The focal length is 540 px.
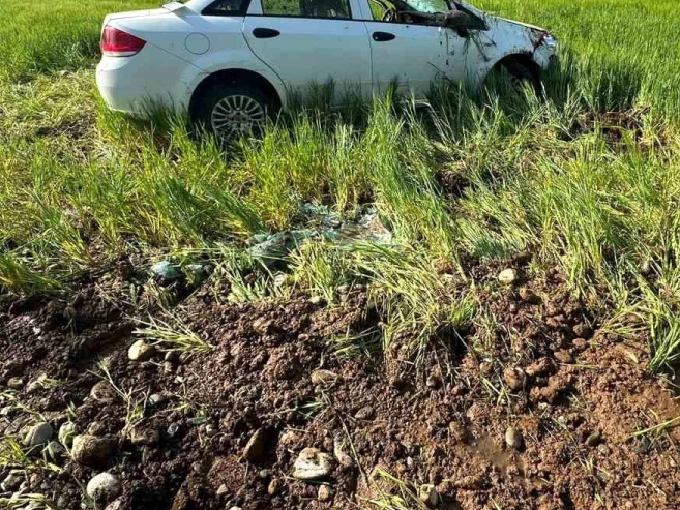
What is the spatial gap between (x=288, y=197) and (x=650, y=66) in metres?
4.00

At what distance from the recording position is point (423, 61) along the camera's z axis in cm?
514

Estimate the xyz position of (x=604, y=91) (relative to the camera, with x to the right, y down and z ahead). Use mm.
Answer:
(2720, -1676, 5117)

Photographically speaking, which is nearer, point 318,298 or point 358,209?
point 318,298

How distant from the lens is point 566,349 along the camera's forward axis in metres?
2.42

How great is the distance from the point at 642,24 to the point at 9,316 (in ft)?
28.4

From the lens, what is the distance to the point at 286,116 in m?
5.02

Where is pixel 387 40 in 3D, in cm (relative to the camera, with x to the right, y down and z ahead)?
(47, -208, 497)

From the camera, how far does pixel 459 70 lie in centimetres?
528

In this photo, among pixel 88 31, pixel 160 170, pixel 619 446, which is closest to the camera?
pixel 619 446

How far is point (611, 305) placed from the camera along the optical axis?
2.60 meters

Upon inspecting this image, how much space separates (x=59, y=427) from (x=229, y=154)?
2.82 m

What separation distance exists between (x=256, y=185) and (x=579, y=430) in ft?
9.03

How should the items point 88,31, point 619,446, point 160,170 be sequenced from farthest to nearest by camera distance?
point 88,31, point 160,170, point 619,446

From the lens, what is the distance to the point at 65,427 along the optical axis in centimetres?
235

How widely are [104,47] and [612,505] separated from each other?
4958 mm

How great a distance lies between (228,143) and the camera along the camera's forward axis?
495cm

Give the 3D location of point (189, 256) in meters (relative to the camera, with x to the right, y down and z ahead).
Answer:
(-0.87, -0.02, 3.33)

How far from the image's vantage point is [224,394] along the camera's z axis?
2423 millimetres

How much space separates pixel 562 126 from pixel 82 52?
8.05 meters

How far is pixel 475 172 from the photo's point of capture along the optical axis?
12.8 ft

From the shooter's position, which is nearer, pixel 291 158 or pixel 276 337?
pixel 276 337

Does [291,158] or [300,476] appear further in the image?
[291,158]
